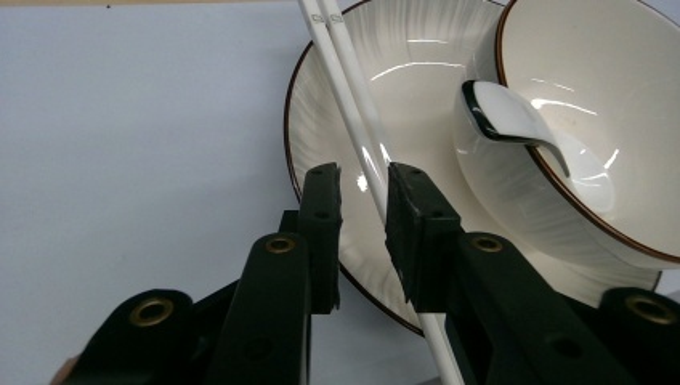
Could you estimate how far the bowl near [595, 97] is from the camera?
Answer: 16.3 cm
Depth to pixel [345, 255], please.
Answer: 13.0 cm
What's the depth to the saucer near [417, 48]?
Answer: 19.3 cm
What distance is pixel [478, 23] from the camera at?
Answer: 19.5 cm
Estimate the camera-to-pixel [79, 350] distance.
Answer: 12.2 cm
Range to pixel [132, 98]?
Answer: 16.2 cm
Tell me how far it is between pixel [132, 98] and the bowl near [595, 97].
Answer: 21.8 cm
